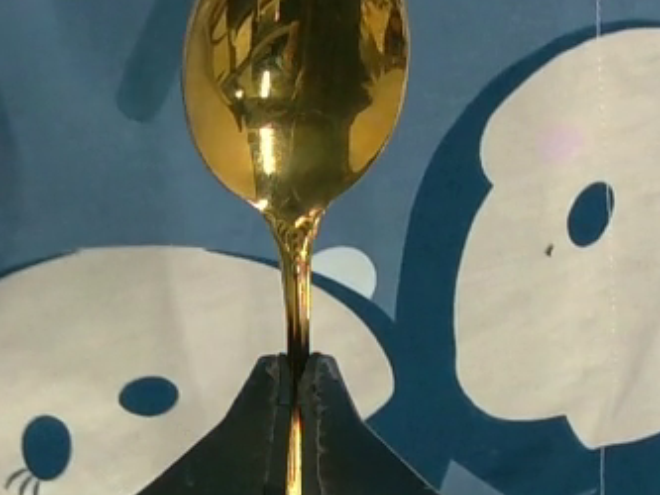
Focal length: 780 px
- How far off is the spot at pixel (121,50) from whoever took this picture?
- 0.175 meters.
- distance from camera to the gold metal spoon at (296,44)?
- 0.112 meters.
- How far into the scene is the spot at pixel (456,177), counting from the camera?
- 0.211 meters.
